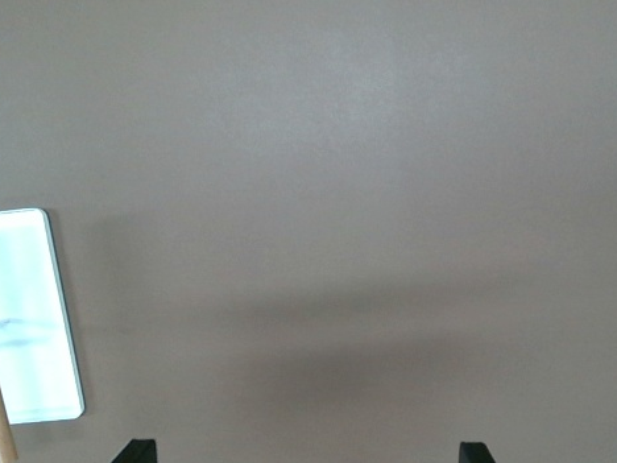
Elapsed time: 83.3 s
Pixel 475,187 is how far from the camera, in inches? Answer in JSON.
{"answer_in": 20.6}
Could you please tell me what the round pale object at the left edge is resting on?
The pale object at the left edge is actually not round; it has straight sides and rounded corners, and it appears to rest on the plain surface.
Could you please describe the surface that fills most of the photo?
A plain, smooth greyish-brown surface
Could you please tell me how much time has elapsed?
The elapsed time is 83.3 seconds.
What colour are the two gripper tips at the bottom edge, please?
Black
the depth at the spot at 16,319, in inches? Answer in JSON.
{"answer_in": 23.0}
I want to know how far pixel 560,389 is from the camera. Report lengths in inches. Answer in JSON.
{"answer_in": 21.2}
